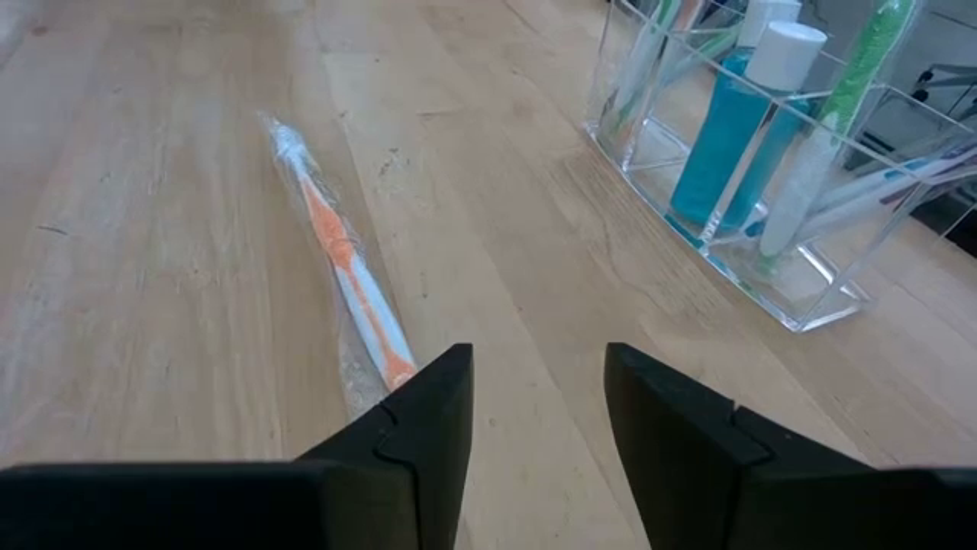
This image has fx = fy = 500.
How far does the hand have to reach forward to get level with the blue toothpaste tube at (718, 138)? About 13.7 cm along the axis.
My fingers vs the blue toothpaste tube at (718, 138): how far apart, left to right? Roughly 9.2 cm to the right.
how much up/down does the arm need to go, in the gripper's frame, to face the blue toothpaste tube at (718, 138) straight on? Just 3.7 cm up.
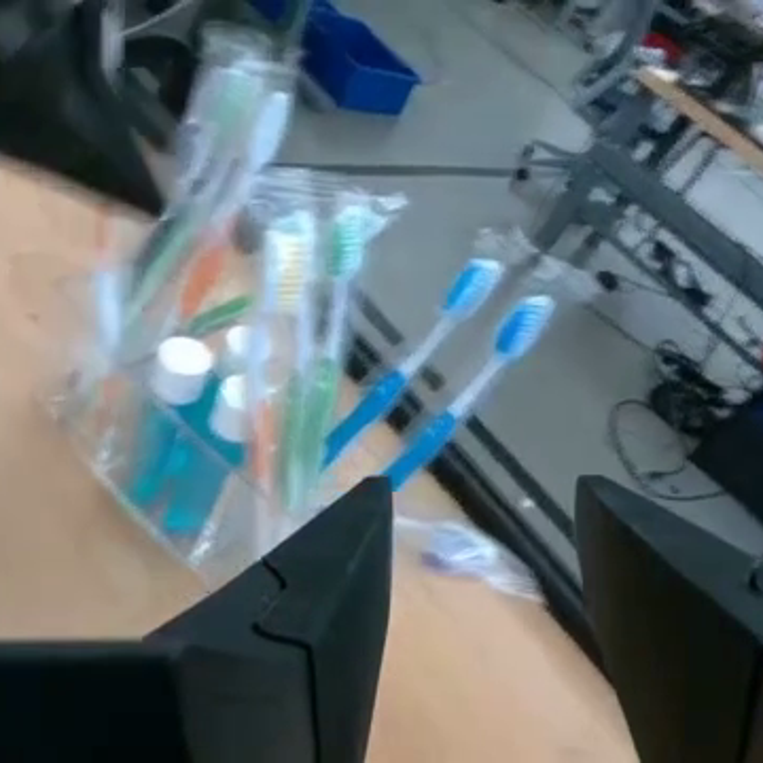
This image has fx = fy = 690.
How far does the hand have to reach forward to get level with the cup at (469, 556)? About 25.3 cm along the axis.
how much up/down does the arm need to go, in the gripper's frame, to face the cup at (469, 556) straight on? Just 18.3 cm down.
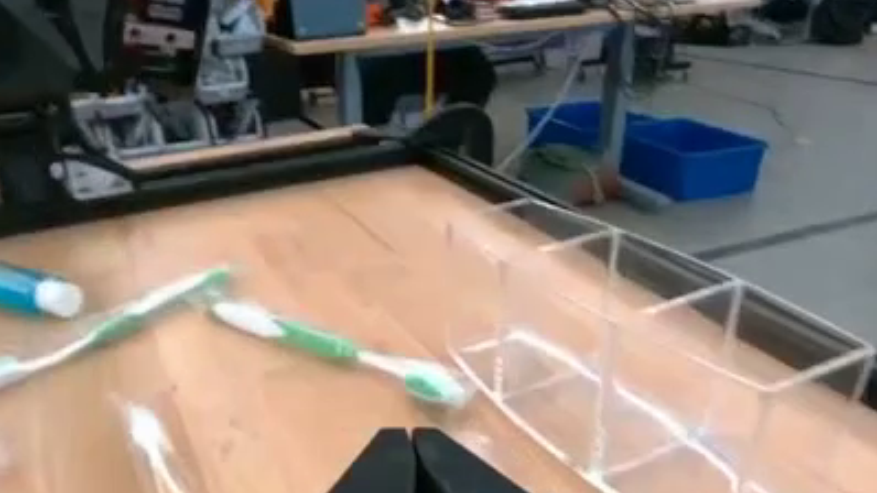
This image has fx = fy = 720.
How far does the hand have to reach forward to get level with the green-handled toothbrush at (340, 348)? About 27.4 cm along the axis.
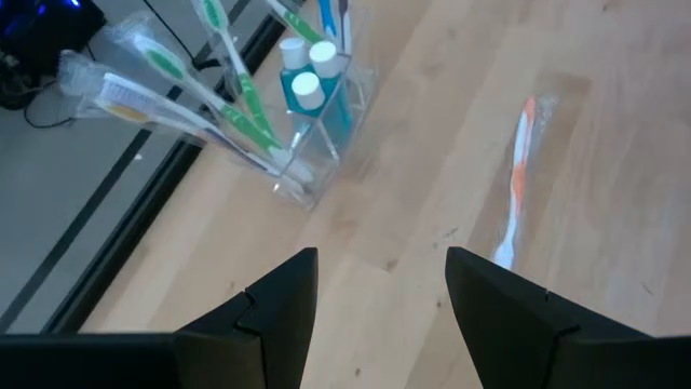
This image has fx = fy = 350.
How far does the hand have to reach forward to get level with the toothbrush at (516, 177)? About 20.2 cm along the axis.
